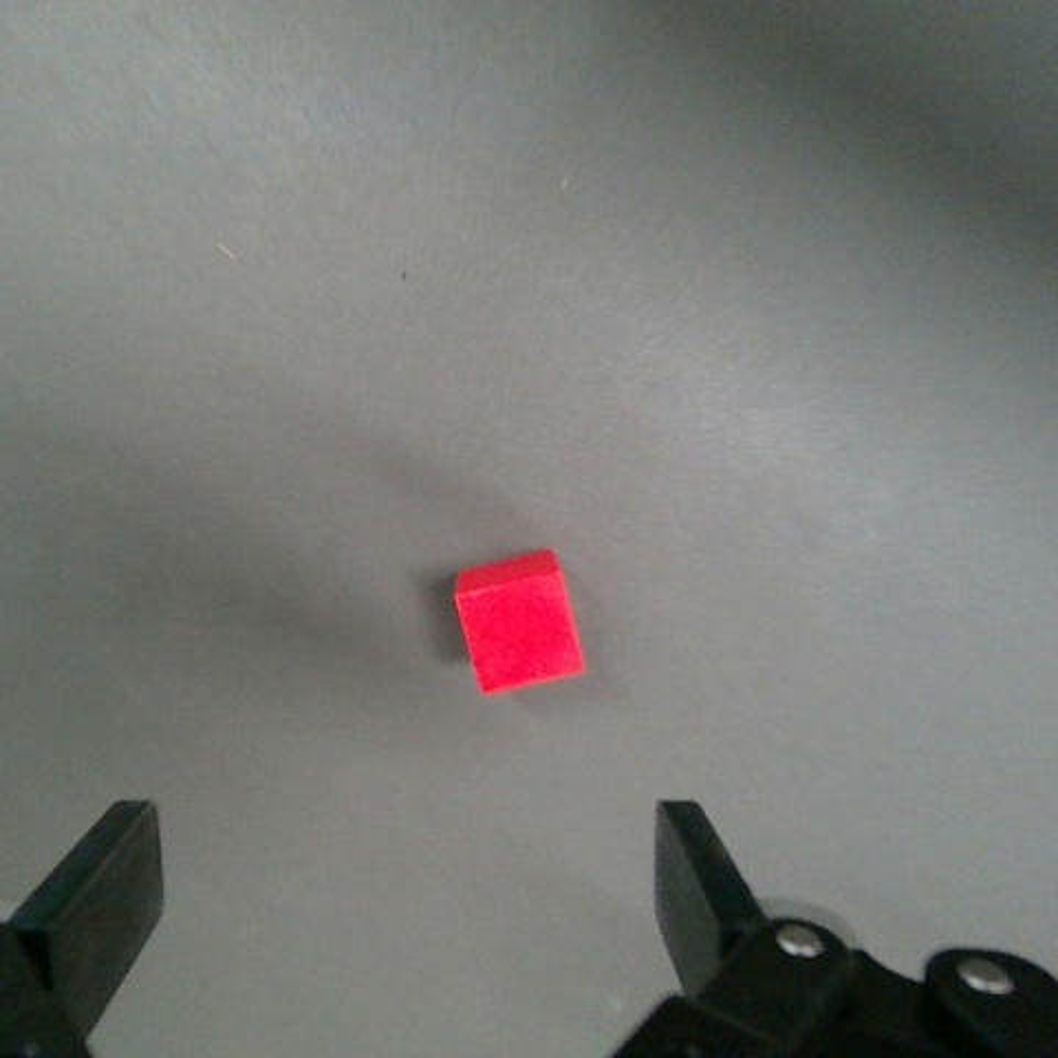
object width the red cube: 3.5 cm.
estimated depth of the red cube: 27.8 cm.
